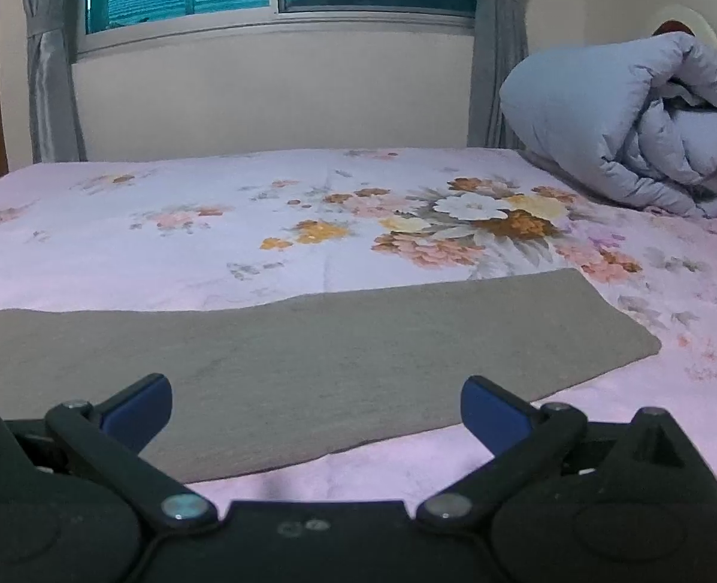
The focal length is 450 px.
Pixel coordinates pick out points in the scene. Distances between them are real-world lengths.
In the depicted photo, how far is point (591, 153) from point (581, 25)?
1276 millimetres

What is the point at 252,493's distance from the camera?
216 millimetres

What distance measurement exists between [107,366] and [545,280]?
1.364ft

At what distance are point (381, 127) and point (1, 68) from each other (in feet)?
5.408

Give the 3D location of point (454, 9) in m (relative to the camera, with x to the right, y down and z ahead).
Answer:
(0.399, -1.106, 1.488)

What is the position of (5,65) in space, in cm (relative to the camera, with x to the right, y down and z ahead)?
(-145.4, -94.4, 124.0)

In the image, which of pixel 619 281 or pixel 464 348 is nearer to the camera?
pixel 464 348

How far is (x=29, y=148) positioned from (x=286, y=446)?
1881 millimetres

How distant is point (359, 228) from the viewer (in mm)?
581

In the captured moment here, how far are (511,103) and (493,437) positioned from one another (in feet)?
3.712

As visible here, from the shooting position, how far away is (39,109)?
1.249m

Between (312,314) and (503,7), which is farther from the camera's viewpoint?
(503,7)

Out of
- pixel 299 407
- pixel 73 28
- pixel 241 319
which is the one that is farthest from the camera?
pixel 73 28

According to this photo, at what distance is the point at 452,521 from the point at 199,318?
339 mm

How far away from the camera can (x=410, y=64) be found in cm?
153.8

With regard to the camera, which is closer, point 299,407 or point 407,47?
point 299,407

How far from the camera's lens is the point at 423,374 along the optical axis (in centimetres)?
31.1

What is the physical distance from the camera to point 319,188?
2.513 ft

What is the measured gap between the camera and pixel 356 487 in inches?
8.87

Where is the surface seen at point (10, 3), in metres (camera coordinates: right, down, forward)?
(-1.417, -1.200, 1.122)

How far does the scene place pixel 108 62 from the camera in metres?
1.367

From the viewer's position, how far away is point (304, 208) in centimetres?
66.0

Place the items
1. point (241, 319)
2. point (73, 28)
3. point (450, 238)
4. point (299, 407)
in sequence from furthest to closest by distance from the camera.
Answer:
point (73, 28), point (450, 238), point (241, 319), point (299, 407)
